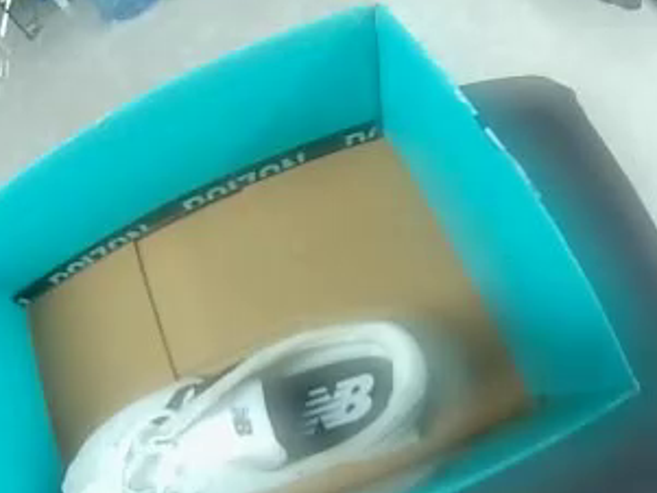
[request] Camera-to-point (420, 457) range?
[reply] 306 millimeters
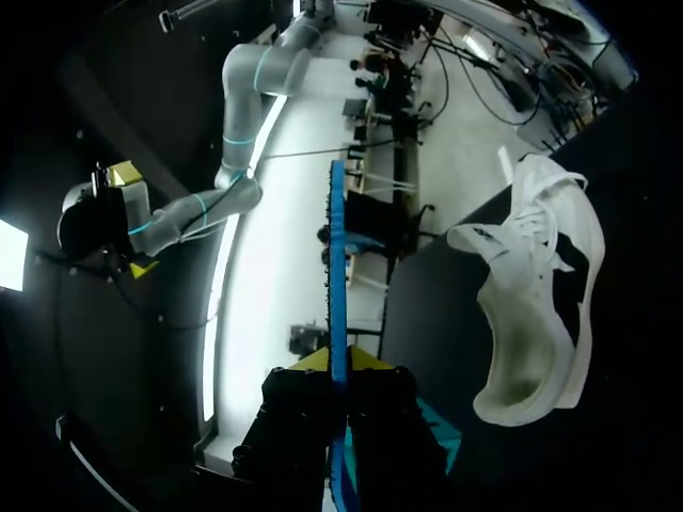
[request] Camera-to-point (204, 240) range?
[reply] 2992 millimeters
